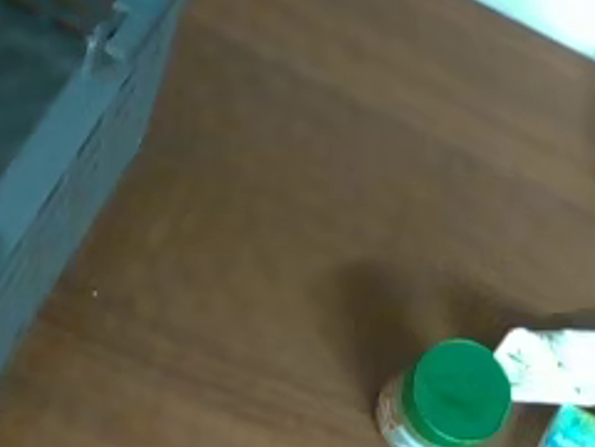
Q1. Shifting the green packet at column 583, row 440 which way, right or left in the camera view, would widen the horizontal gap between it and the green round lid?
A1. right

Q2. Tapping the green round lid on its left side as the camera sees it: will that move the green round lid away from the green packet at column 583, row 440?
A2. no

